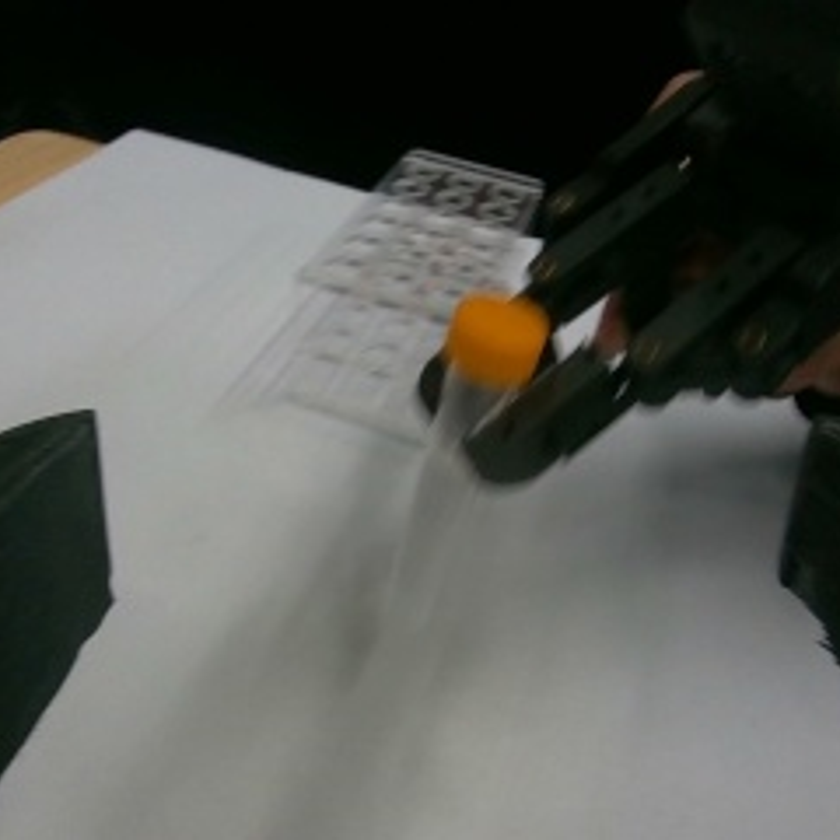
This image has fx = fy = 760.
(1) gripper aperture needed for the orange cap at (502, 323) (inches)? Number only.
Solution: 0.8
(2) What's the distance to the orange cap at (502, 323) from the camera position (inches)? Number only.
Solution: 6.5
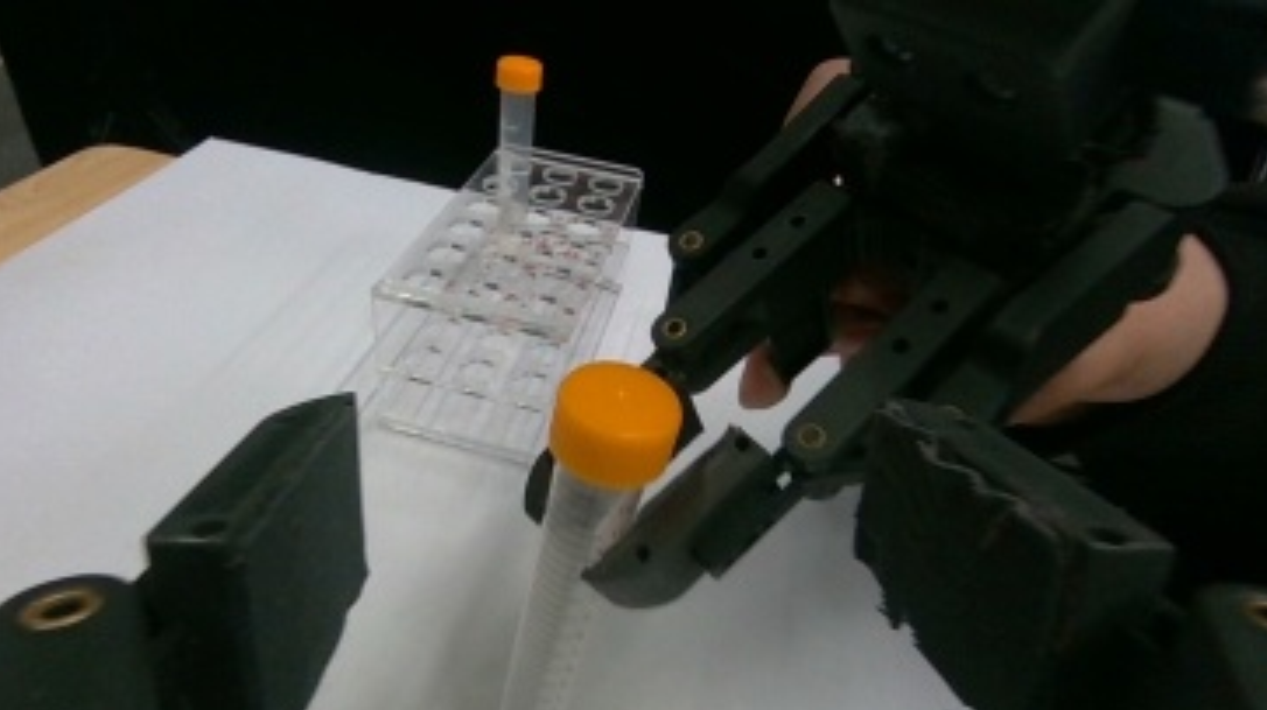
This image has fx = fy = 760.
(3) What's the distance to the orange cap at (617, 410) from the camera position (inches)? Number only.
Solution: 4.8
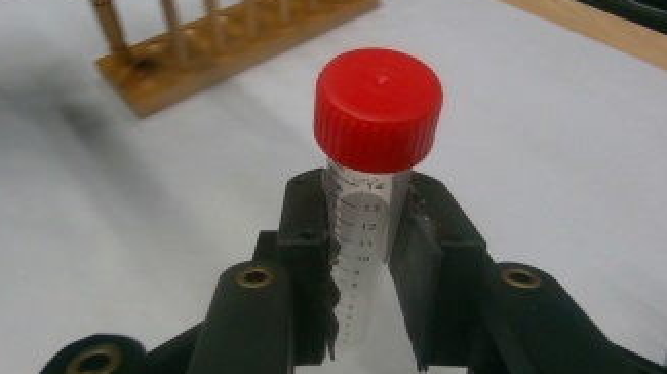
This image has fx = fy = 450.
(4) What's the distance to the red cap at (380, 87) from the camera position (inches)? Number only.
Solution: 2.7
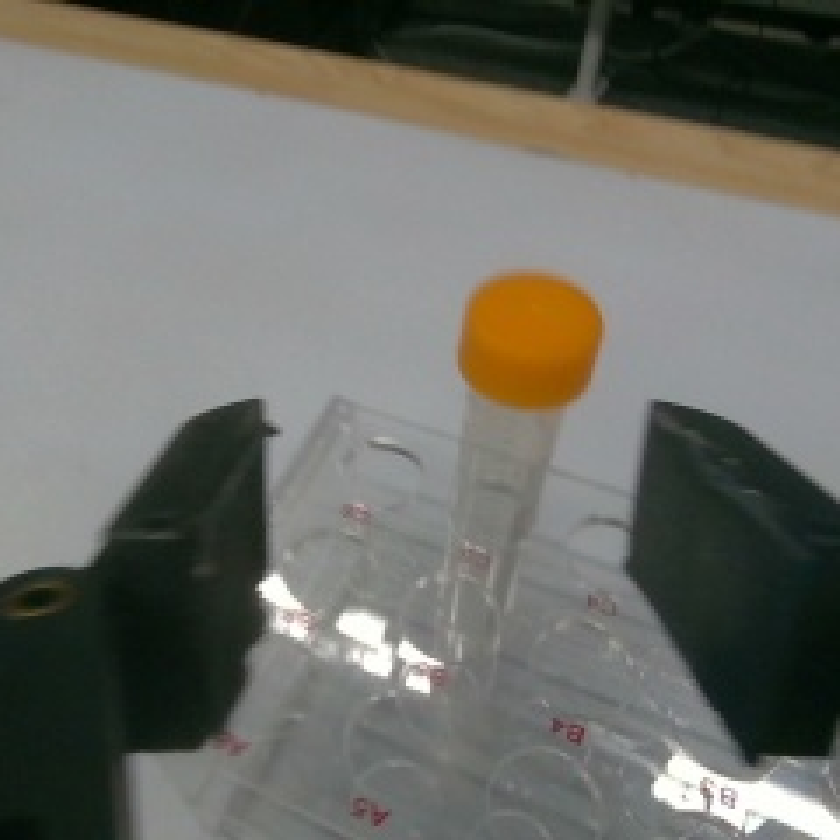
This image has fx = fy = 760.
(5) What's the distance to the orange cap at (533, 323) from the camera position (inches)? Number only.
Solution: 4.4
